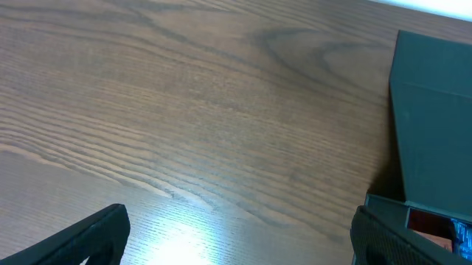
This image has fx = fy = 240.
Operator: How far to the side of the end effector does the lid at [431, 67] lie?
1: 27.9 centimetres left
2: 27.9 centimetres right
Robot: 2
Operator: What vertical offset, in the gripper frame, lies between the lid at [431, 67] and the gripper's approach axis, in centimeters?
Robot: 0.7 centimetres up
